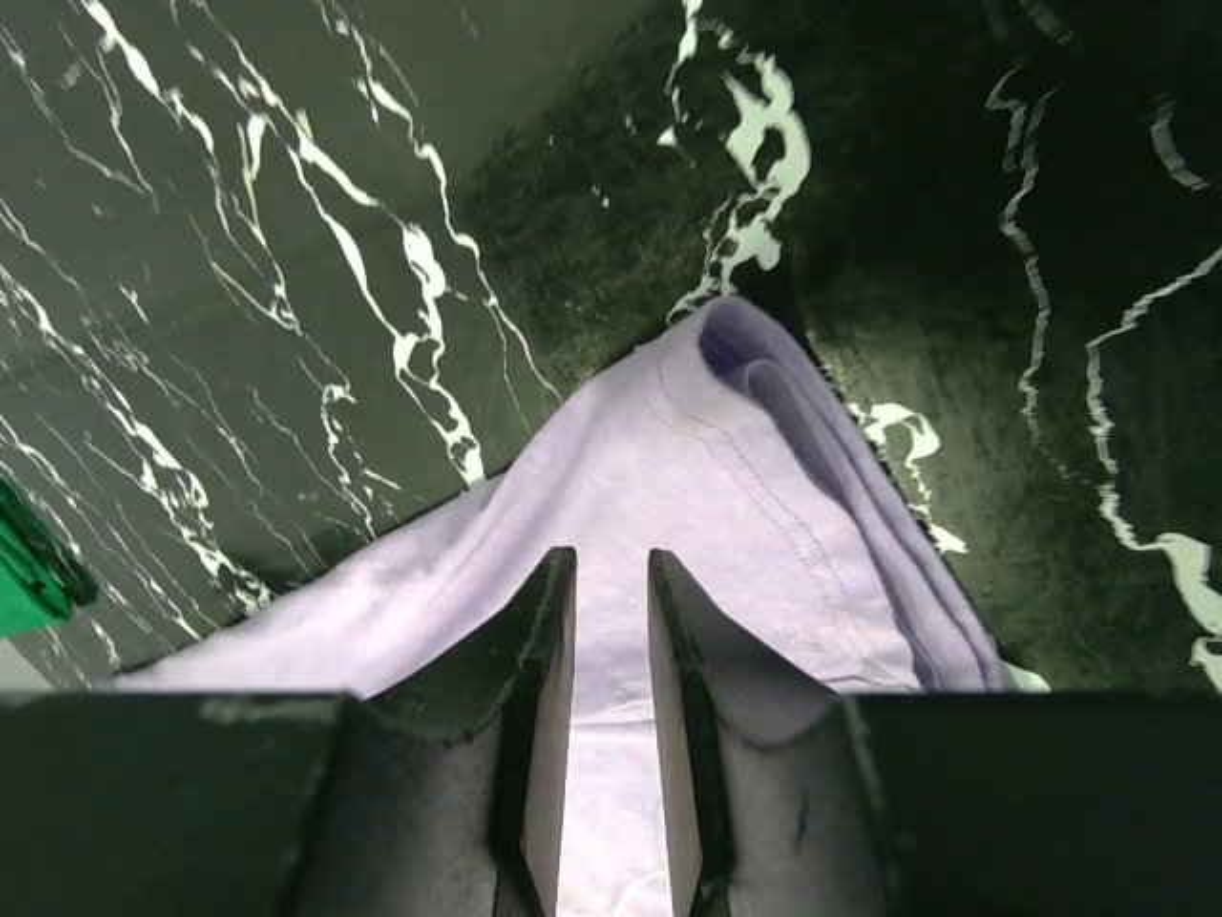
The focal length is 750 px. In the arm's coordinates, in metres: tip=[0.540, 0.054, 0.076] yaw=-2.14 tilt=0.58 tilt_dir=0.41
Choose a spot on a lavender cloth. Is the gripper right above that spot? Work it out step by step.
Lavender cloth: pixel (711, 447)
Where the gripper would land: (708, 447)
Gap right in the picture ≈ 0.000 m
Gap up in the picture ≈ 0.000 m
Picture right, in the arm's axes = (cos(yaw), sin(yaw)) = (cos(-2.14), sin(-2.14)) = (-0.539, -0.842)
Picture up, in the arm's axes = (-sin(yaw), cos(yaw)) = (0.842, -0.539)
Move = gap right × picture right + gap up × picture up = 0.000 × (-0.539, -0.842) + 0.000 × (0.842, -0.539) = (0.000, 0.000) m
Goal = tip + move = (0.540, 0.054) + (0.000, 0.000) = (0.540, 0.054) m
Distance to move = √(0.000² + 0.000²) = 0.000 m
Lined up (within 0.02 m)? 0.000 < 0.02, so yes
